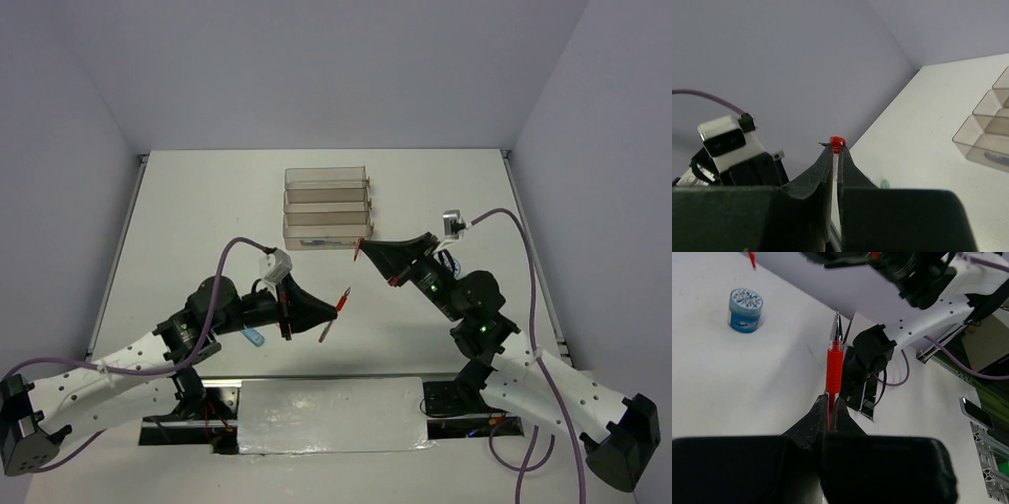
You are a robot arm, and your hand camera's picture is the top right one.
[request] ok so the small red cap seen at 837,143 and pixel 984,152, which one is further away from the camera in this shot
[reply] Pixel 984,152 lies farther out.
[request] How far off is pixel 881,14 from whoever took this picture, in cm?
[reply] I'd estimate 84.2 centimetres.
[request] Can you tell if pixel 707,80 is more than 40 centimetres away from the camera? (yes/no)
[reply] Yes
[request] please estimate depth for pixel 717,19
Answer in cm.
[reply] Roughly 64.2 centimetres from the viewpoint.
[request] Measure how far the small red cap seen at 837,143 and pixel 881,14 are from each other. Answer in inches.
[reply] Approximately 33.5 inches.
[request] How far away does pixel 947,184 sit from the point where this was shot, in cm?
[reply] Depth: 43.2 centimetres.
